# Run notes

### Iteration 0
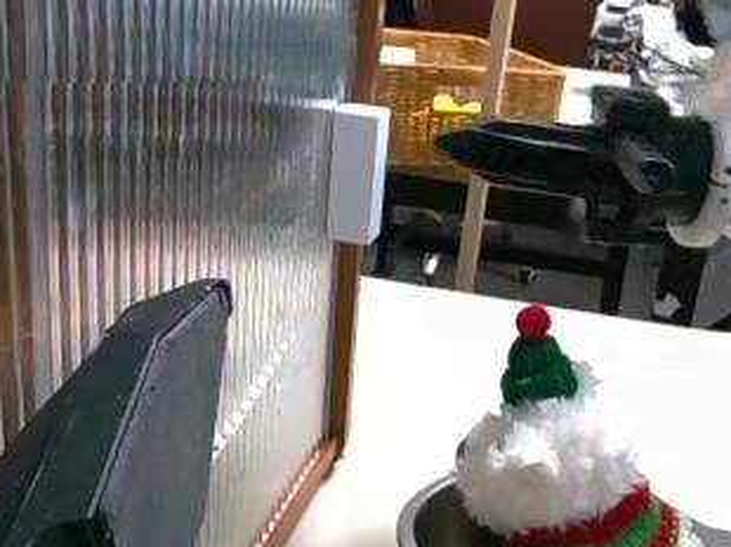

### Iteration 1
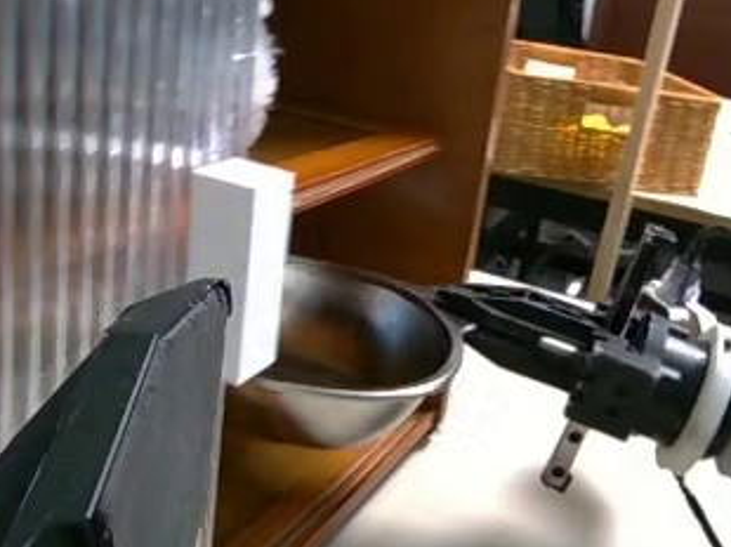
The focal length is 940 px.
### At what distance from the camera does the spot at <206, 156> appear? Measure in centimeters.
Approximately 26.8 centimeters

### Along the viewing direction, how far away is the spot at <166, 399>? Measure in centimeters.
Approximately 8.9 centimeters

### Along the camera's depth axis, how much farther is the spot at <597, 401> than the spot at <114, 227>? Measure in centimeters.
Approximately 15.6 centimeters

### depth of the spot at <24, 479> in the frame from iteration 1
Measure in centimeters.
Approximately 7.5 centimeters

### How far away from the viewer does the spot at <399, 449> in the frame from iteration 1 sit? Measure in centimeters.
Approximately 51.6 centimeters

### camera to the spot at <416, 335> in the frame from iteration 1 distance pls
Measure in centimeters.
Approximately 45.2 centimeters

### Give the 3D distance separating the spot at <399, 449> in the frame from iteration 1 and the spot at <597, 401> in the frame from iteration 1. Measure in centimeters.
Approximately 14.9 centimeters

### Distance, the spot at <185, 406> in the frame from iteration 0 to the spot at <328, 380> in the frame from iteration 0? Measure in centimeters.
Approximately 38.5 centimeters

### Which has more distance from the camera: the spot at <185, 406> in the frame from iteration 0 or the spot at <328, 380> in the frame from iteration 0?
The spot at <328, 380> in the frame from iteration 0

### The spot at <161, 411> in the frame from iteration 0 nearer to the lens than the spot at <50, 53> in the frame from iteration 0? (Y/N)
Y

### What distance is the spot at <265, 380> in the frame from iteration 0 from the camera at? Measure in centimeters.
Approximately 37.9 centimeters

